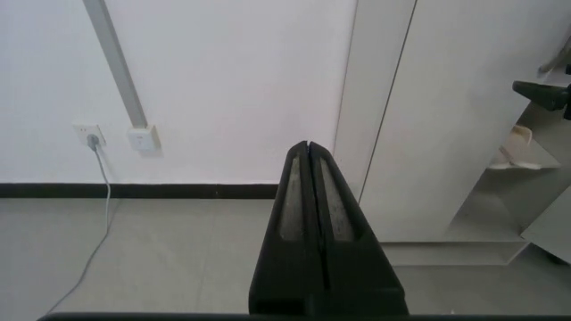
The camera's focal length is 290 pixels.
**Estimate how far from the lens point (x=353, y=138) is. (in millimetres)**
595

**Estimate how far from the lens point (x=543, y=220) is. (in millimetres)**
628

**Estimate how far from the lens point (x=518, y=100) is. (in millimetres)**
431

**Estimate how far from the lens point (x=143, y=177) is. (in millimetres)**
846

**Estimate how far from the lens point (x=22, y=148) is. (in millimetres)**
771

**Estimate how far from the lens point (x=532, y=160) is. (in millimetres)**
599

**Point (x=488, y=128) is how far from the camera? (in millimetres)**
464

